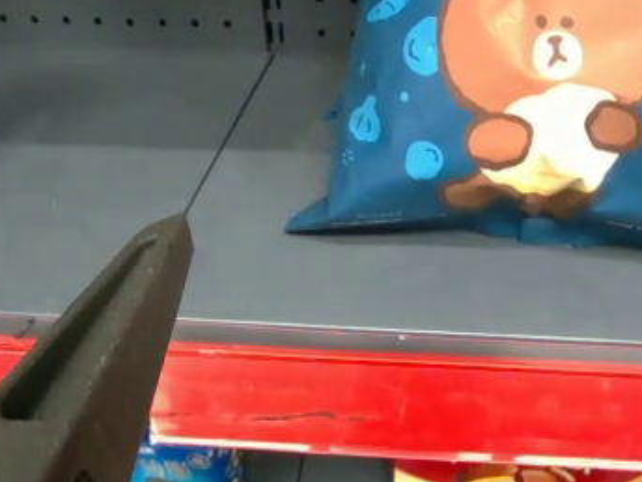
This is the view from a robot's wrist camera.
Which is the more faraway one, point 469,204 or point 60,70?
point 60,70
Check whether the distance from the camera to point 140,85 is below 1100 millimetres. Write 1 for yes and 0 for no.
1
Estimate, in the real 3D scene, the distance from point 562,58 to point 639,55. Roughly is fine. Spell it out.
twenty-eight millimetres
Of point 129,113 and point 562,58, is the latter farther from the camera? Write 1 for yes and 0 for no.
0
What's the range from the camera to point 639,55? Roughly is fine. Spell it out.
two hundred fourteen millimetres
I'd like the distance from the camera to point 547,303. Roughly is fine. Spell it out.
two hundred thirty-three millimetres
